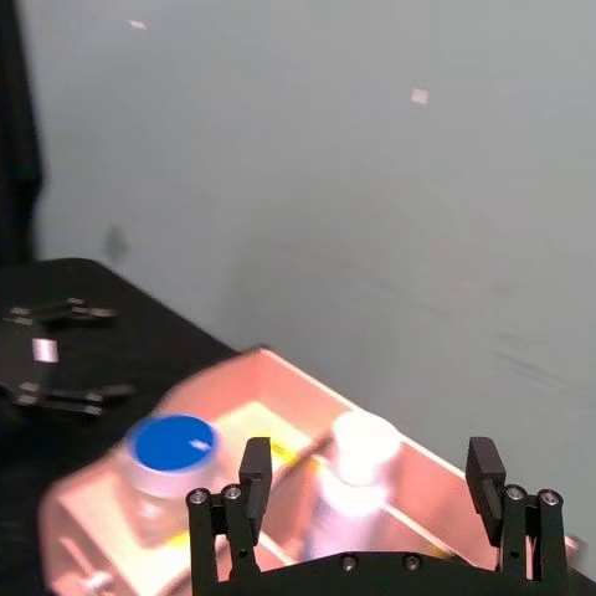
estimated depth of the white cap at pixel column 368, row 440: 263 mm.
object width the blue lid at pixel column 178, row 441: 51 mm.
the white cap at pixel column 368, row 440 width: 33 mm.
